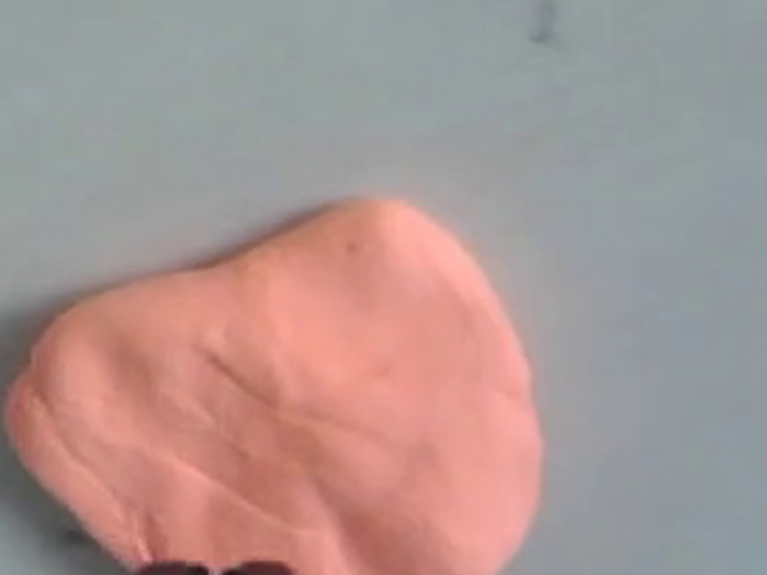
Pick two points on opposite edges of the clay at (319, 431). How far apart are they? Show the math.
Physical size ≈ 5.9 cm
Opposite edges: (81, 520), (522, 357)
Size in the image = √((522 - 81)² + (520 - 357)²) = 470 px
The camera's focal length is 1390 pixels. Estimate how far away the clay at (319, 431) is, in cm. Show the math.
Distance from the camera = focal length × physical size / size in the image = 1390 × 5.9 / 470 = 17.4 cm
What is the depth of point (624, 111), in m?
0.165
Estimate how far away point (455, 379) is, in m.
0.167
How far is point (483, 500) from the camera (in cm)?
17.0
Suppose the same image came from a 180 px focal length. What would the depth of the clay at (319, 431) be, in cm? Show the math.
Distance from the camera = focal length × physical size / size in the image = 180 × 5.9 / 470 = 2.3 cm
